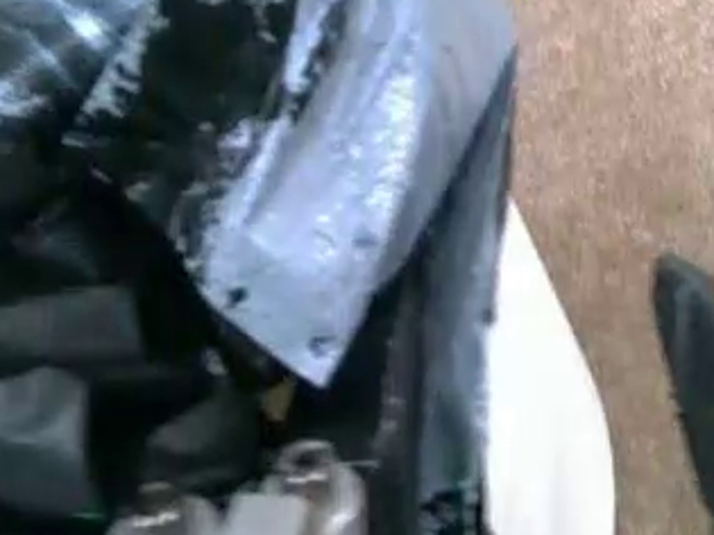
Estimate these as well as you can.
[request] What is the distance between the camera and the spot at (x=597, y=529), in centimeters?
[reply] 27.5 cm
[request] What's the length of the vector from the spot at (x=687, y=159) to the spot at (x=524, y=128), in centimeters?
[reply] 10.0 cm
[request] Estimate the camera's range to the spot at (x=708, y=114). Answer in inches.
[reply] 13.8 in
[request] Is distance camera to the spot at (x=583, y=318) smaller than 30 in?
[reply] Yes
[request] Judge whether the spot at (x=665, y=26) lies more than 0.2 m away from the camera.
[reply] Yes
